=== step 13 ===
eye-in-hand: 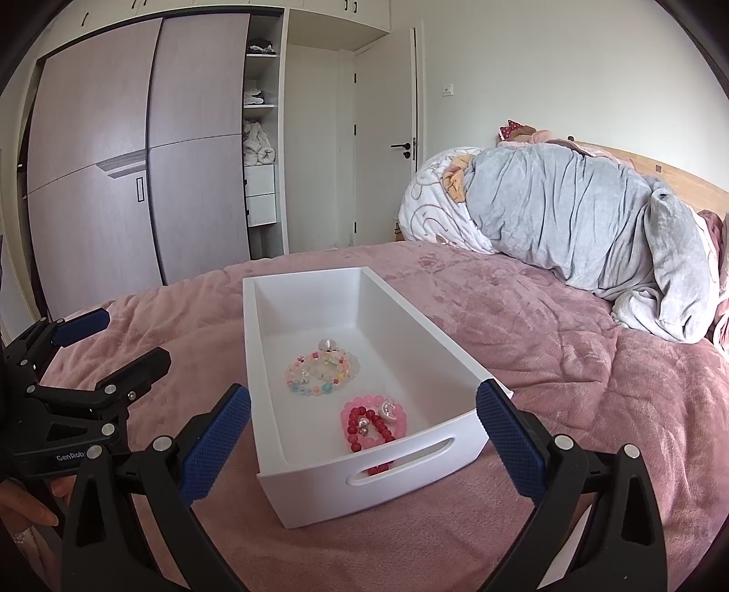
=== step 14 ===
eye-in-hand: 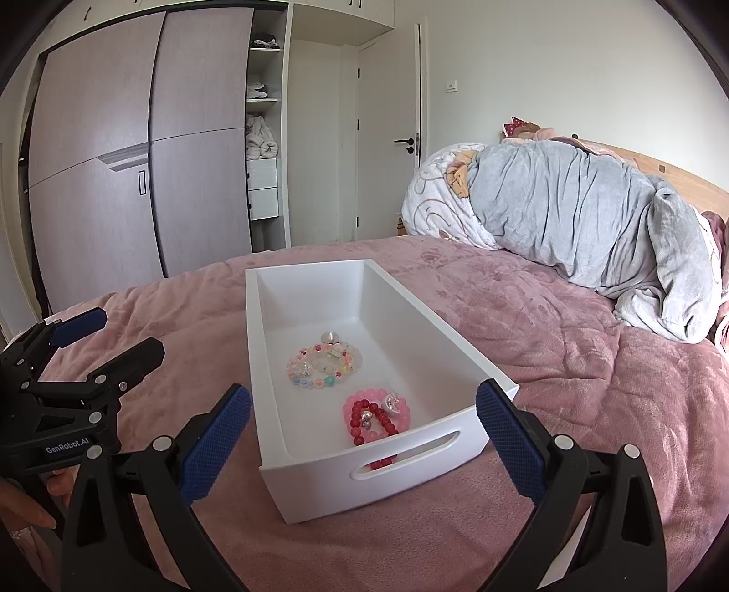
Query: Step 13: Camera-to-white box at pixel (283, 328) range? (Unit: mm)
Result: around 409 millimetres
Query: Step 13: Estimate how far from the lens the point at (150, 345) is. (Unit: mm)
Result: around 350 millimetres
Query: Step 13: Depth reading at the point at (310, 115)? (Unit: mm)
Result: around 2009 millimetres
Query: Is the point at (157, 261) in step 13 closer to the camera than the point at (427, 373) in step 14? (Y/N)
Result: N
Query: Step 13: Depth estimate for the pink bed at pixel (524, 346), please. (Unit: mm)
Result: around 405 millimetres
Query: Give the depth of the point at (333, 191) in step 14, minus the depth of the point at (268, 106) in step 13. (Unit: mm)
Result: 1034 millimetres
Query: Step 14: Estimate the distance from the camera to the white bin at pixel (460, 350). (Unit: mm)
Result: around 228 millimetres
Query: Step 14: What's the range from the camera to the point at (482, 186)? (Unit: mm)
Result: around 736 millimetres
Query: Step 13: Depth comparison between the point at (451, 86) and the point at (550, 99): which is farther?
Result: the point at (451, 86)
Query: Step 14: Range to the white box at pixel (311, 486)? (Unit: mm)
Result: around 140 millimetres
